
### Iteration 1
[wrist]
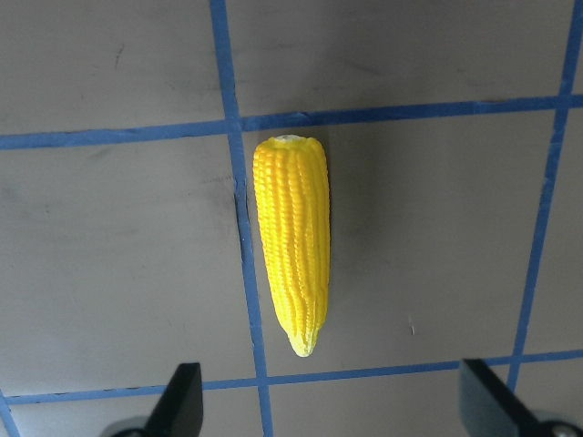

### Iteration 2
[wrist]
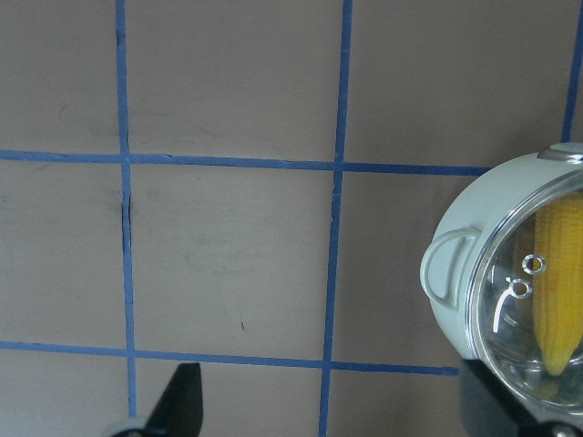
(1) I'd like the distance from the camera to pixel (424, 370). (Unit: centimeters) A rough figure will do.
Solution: roughly 50 centimeters
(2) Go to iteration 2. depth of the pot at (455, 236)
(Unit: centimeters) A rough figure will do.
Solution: roughly 35 centimeters
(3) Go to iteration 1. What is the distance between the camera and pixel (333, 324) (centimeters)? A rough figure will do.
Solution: roughly 37 centimeters
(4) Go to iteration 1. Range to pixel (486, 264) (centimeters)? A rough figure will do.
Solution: roughly 35 centimeters
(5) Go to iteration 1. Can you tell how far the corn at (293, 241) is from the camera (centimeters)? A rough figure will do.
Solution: roughly 29 centimeters
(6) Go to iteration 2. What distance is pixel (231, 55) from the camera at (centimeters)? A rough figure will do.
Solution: roughly 45 centimeters
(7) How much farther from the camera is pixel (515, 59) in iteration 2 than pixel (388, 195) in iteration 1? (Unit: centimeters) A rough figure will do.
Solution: 11 centimeters
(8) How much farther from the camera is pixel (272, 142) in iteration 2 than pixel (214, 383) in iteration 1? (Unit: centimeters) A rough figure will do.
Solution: 7 centimeters
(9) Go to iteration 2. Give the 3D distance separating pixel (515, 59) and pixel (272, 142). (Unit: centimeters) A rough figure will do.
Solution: roughly 27 centimeters
